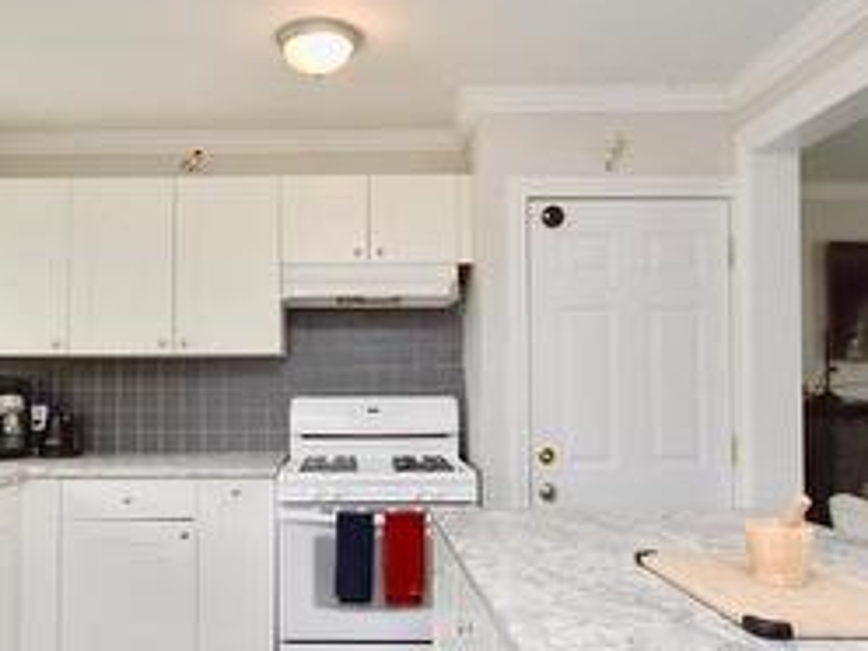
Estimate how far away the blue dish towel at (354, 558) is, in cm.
277.5
